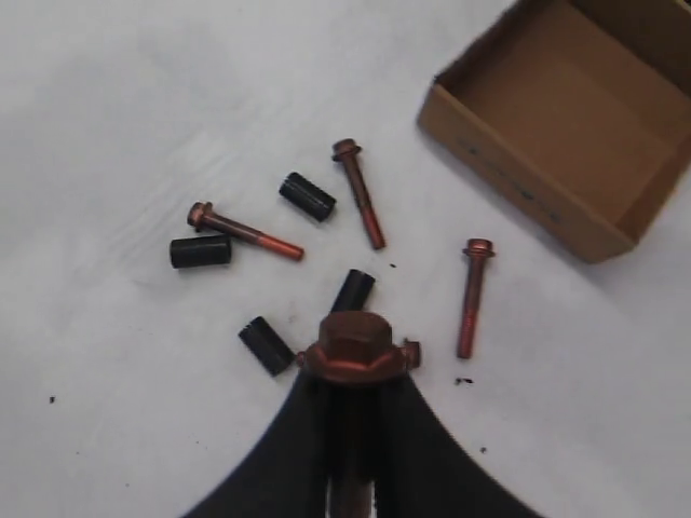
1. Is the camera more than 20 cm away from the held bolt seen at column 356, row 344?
No
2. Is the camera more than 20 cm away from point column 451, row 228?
Yes
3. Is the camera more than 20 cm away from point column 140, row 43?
Yes
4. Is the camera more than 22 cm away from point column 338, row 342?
No
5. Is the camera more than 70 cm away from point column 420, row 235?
No
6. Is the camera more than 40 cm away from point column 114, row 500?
No
